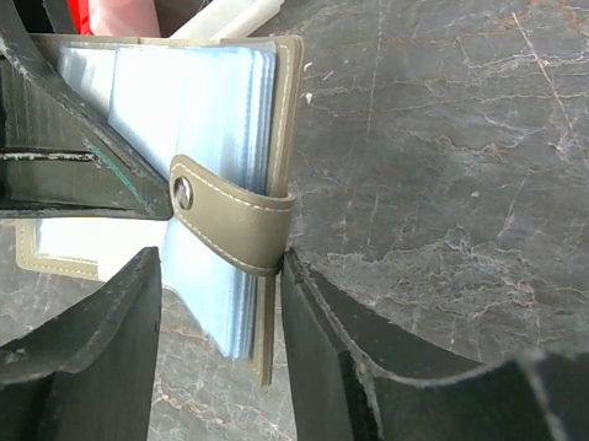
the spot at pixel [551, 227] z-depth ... 23.2 centimeters.
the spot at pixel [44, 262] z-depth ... 21.5 centimeters.
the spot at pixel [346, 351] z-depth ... 7.9 centimeters.
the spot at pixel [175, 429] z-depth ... 29.7 centimeters.
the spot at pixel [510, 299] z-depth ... 23.1 centimeters.
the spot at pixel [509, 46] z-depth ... 27.0 centimeters.
